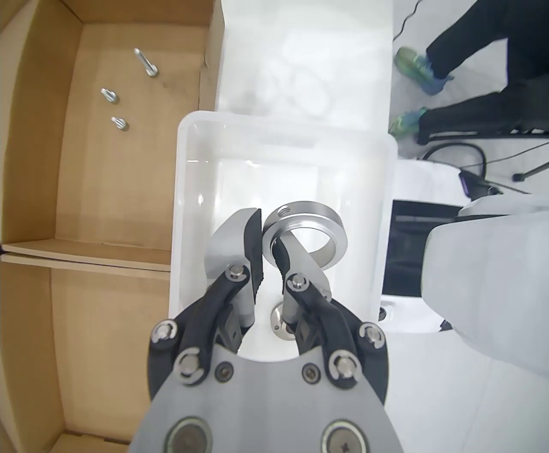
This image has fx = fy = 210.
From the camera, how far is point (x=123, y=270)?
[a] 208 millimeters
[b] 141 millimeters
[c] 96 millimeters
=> [a] 208 millimeters
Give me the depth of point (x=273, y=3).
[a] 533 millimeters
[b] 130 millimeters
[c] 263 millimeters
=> [c] 263 millimeters
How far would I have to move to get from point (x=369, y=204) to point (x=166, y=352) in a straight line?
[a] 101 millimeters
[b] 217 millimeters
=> [b] 217 millimeters
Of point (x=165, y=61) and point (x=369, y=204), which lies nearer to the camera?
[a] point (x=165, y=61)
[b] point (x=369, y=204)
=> [b] point (x=369, y=204)
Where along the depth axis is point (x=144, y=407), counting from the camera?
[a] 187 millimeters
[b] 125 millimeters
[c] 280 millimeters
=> [c] 280 millimeters
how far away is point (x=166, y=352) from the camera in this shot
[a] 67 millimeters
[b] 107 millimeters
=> [a] 67 millimeters
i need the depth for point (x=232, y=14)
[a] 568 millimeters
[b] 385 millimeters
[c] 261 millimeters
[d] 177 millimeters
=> [c] 261 millimeters
